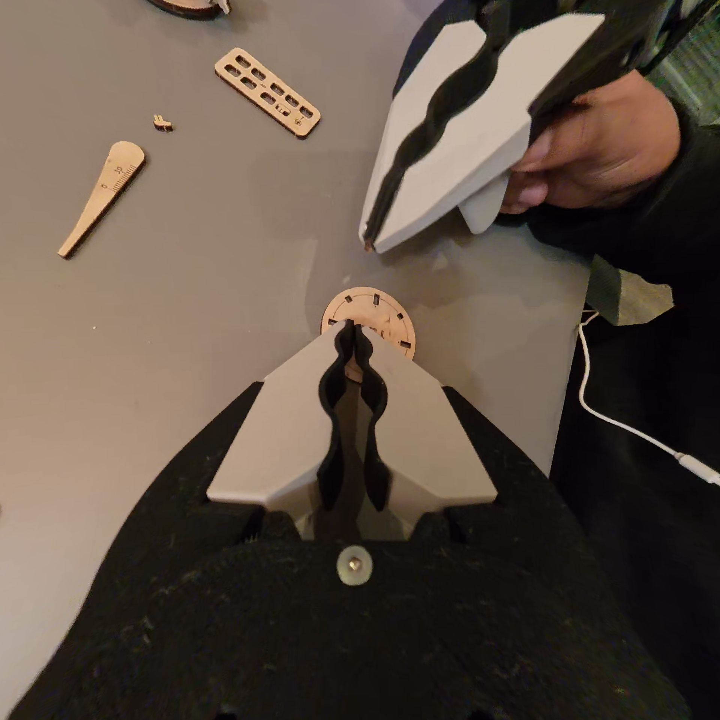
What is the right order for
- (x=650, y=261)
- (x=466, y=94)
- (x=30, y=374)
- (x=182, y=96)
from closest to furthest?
(x=30, y=374) < (x=466, y=94) < (x=182, y=96) < (x=650, y=261)

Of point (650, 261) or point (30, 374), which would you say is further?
point (650, 261)

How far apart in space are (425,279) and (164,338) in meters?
0.140

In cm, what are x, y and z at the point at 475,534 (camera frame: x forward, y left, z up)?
(5.8, -2.2, -3.4)

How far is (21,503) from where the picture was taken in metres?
0.097

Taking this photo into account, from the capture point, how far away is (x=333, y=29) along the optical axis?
0.656 feet

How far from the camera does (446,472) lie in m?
0.070

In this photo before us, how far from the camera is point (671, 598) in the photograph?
0.443ft

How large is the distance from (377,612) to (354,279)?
0.145 m

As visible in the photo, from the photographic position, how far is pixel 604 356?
21.8 cm

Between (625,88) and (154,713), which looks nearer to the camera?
(154,713)

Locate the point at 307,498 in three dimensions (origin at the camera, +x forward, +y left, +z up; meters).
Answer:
(0.068, 0.012, -0.031)

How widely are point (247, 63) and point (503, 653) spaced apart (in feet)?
0.827

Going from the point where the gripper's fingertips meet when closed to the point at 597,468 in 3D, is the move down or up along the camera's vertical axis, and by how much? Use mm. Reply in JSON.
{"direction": "down", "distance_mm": 77}

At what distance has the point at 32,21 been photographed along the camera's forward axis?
0.130 metres

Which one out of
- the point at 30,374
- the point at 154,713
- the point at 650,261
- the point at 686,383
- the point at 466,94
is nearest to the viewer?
the point at 154,713

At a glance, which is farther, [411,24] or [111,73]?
[411,24]

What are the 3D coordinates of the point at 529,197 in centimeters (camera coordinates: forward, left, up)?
(16.9, -9.5, 9.0)

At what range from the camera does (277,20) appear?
0.183 meters

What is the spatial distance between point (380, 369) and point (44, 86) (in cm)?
18.3

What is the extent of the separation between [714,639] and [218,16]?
1.240ft

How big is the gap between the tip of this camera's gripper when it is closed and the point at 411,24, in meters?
0.263

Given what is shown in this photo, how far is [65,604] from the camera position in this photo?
0.313ft

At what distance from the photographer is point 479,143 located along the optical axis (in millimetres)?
104

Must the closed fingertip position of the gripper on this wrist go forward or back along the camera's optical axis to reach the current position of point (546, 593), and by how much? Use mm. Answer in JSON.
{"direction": "back", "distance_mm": 105}

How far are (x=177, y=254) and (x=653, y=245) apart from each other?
30.4 centimetres

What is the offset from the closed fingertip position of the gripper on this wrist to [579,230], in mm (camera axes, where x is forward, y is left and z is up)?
(66, -159, 80)
